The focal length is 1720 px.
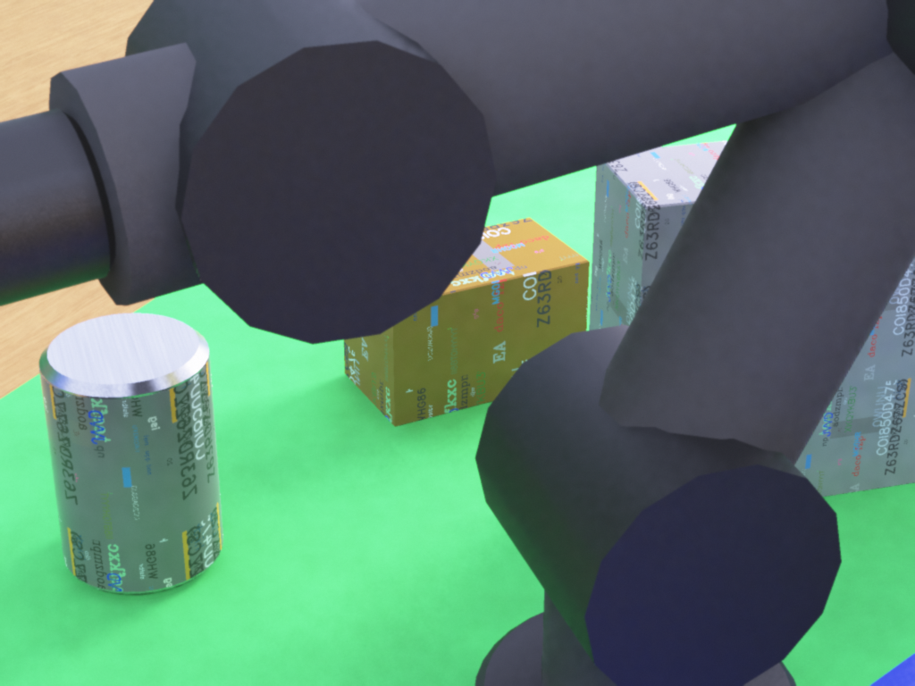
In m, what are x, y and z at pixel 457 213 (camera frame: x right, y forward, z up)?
(0.000, 0.527, 0.040)

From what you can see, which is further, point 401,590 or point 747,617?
point 401,590

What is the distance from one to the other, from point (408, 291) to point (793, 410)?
14.3cm

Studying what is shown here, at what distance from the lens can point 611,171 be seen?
786 mm

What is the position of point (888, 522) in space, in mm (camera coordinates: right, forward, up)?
(209, 832, -87)

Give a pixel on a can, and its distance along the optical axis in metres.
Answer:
(133, 452), 0.739 metres

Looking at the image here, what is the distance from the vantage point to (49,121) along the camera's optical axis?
1.674ft

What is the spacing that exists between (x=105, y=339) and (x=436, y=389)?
20.9 cm

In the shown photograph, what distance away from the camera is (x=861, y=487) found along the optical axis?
2.803 ft

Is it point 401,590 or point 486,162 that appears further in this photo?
point 401,590

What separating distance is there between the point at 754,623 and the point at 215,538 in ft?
0.95

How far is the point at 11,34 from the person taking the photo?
4.29 metres

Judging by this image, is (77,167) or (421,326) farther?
(421,326)

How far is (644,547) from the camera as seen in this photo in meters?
0.57

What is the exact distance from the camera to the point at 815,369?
1.892 ft

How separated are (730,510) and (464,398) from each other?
0.36m

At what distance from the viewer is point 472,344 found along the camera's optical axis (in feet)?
2.98

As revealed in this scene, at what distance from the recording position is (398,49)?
19.54 inches
